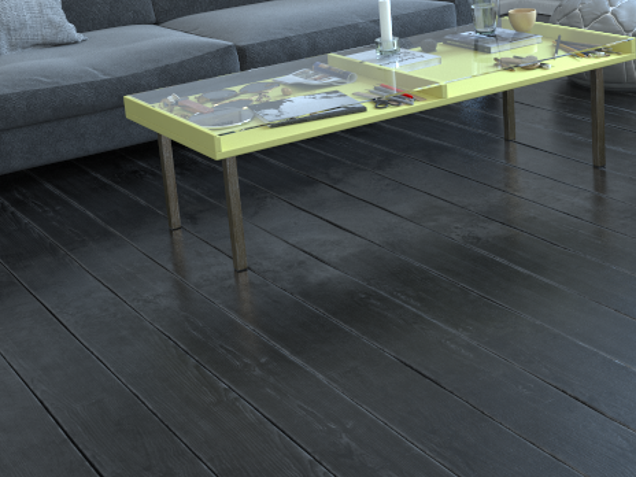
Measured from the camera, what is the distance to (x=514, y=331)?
272 cm

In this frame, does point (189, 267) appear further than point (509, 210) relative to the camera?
No

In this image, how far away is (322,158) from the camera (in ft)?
13.4

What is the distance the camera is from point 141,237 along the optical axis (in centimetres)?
349

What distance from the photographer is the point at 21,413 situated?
8.33 ft

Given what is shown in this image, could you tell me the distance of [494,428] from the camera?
234 cm

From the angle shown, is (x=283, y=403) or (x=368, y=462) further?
(x=283, y=403)

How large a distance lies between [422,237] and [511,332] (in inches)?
25.3

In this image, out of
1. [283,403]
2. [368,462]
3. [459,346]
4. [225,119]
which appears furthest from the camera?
[225,119]

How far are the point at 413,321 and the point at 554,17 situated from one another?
7.55 feet

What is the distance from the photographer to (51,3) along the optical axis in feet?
14.2

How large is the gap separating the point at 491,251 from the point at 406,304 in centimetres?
39

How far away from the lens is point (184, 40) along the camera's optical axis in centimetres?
427

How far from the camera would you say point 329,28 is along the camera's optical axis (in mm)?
4412

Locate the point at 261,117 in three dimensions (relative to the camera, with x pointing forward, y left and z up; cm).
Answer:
(1096, 52, 111)

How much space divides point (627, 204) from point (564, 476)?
1.42 metres

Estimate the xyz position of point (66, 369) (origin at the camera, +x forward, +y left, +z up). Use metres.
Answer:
(2.71, 0.56, -0.29)

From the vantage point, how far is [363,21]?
4485 mm

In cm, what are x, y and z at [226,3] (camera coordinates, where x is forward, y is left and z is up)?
(496, 38, 98)

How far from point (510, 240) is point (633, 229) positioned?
0.33 metres

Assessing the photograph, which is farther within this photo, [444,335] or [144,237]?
[144,237]

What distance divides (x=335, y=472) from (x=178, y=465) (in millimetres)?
296

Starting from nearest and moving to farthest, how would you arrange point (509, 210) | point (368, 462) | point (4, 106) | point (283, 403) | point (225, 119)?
point (368, 462), point (283, 403), point (509, 210), point (4, 106), point (225, 119)
